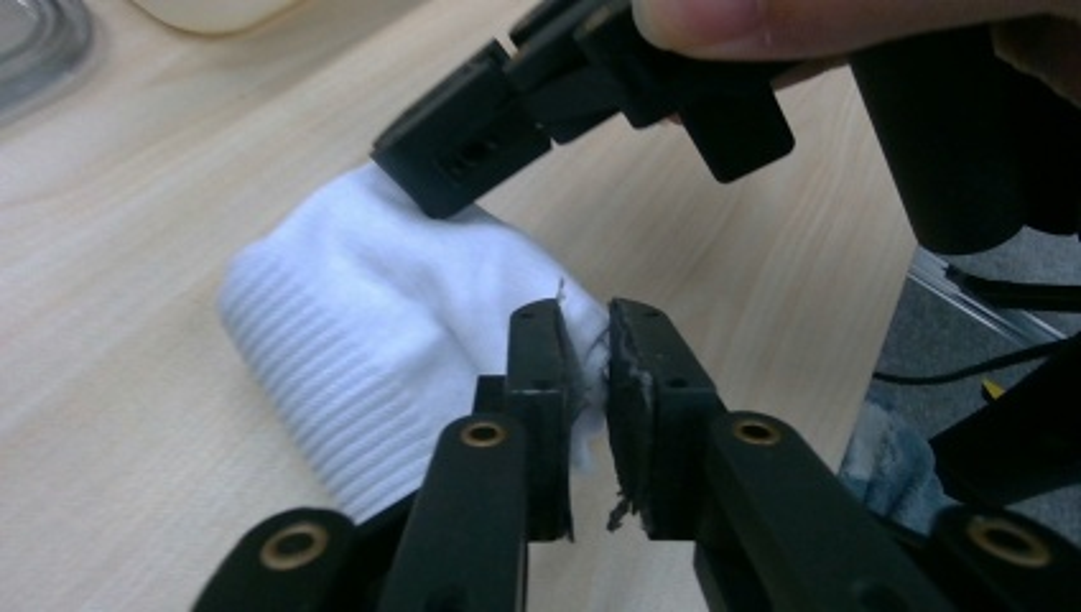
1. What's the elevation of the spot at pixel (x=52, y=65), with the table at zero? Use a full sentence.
Measured up from the table, the spot at pixel (x=52, y=65) is at 0.0 cm.
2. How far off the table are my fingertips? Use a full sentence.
The fingertips are 5.7 cm off the table.
